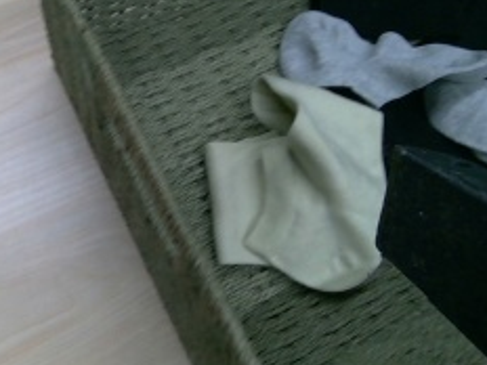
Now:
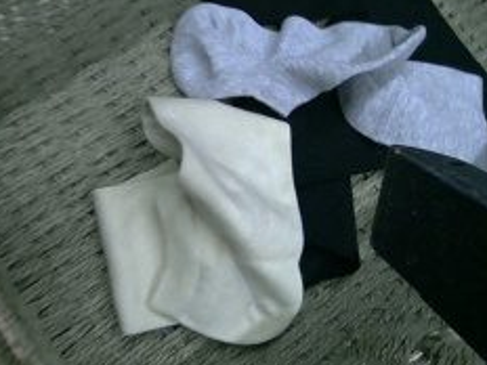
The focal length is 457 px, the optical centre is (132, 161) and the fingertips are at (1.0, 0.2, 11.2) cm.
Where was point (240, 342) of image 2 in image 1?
[321, 289]
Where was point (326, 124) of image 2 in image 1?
[410, 124]
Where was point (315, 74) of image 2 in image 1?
[410, 73]
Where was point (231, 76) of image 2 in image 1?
[334, 68]
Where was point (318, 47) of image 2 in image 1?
[410, 57]
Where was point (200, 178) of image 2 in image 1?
[312, 135]
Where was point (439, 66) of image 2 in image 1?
out of view
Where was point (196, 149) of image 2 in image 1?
[307, 114]
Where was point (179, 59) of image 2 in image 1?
[287, 53]
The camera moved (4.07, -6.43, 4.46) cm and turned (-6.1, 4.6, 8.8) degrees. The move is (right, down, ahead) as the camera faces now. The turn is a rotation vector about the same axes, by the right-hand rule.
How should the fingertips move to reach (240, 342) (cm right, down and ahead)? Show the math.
In image 1: (321, 289)
Lens distortion: small
Corrected for the turn = (321, 289) rotated by (6.1, -4.6, -8.8) degrees = (289, 209)
Parallax in y = 209 - 342 = -133 px
Pixels from centre = 209 - 161 = 48 px
Depth = (focal length * move down - pixels from centre * move ahead) / parallax = (457 * (-6.43) - 48 * 4.46) / (-133) = (-2938.51 - 214.08) / (-133) = -3152.59 / (-133) = 23.7 cm
Right of the camera = (x - centre x) * depth / focal length = (240 - 132) * 23.7 / 457 = 5.6 cm
Down from the camera = (y - centre y) * depth / focal length = (342 - 161) * 23.7 / 457 = 9.4 cm
Offset = (right, down, depth) - fingertips = (5.6, 9.4, 23.7) - (1.0, 0.2, 11.2) = (4.6, 9.2, 12.5) cm
Between the fingers? no
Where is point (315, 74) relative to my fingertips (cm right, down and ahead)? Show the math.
In image 1: (410, 73)
Lens distortion: small
Corrected for the turn = (410, 73) rotated by (6.1, -4.6, -8.8) degrees = (350, -12)
Parallax in y = -12 - 74 = -86 px
Pixels from centre = -12 - 161 = -173 px
Depth = (focal length * move down - pixels from centre * move ahead) / parallax = (457 * (-6.43) - (-173) * 4.46) / (-86) = (-2938.51 - (-771.58)) / (-86) = -2166.93 / (-86) = 25.2 cm
Right of the camera = (x - centre x) * depth / focal length = (315 - 132) * 25.2 / 457 = 10.1 cm
Down from the camera = (y - centre y) * depth / focal length = (74 - 161) * 25.2 / 457 = -4.8 cm
Offset = (right, down, depth) - fingertips = (10.1, -4.8, 25.2) - (1.0, 0.2, 11.2) = (9.1, -5.0, 14.0) cm
Between the fingers? no
